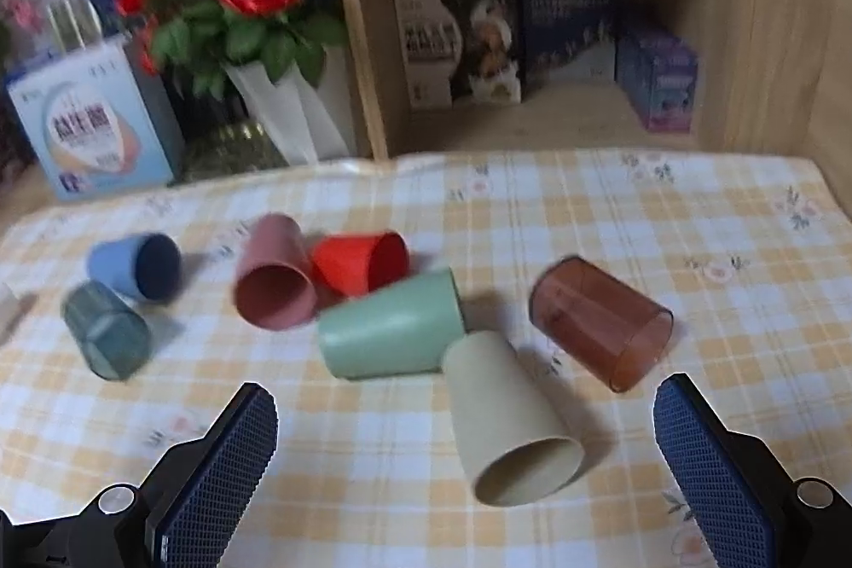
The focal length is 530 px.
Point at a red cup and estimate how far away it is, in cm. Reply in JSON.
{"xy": [352, 264], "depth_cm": 42.8}
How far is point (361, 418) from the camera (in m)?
0.374
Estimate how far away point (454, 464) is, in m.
0.341
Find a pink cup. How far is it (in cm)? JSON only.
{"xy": [272, 295], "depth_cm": 46.3}
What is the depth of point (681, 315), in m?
0.422
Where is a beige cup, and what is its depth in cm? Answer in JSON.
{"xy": [495, 395], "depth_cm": 30.9}
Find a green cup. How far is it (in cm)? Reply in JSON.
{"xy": [400, 330], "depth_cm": 36.7}
